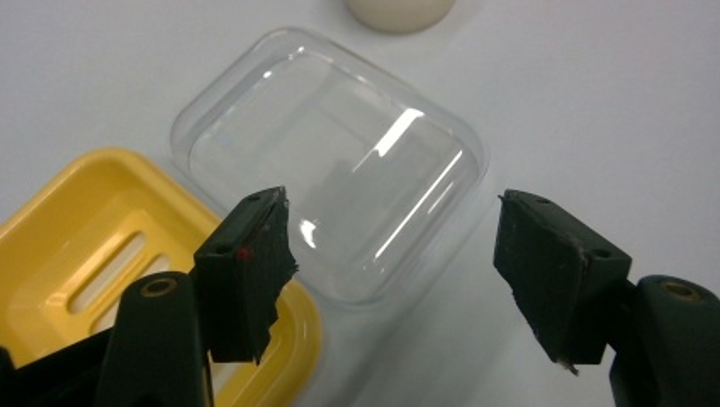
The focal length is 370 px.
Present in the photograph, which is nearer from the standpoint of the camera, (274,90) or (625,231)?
(625,231)

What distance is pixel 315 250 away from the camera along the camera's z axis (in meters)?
0.163

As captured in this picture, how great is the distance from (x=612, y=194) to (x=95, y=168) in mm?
218

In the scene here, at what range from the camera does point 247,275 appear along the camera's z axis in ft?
0.238

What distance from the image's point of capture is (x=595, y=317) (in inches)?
2.80

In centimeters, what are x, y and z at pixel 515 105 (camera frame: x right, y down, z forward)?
(7.5, -4.8, 17.8)

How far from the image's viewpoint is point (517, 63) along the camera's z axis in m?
0.188

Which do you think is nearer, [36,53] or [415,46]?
[415,46]

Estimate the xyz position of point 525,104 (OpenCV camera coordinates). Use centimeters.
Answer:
(8.0, -4.8, 17.8)

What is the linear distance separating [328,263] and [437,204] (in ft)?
0.179

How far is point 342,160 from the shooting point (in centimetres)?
17.8

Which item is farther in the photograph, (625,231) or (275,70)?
(275,70)

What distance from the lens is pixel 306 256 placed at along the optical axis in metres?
0.162

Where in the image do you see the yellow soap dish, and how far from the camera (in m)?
(92,246), 0.163 m

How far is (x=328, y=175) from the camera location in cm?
17.6

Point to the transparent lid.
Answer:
[331,170]

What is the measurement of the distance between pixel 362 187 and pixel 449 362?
0.268 feet

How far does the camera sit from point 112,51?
0.750 feet

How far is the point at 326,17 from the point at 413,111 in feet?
0.278
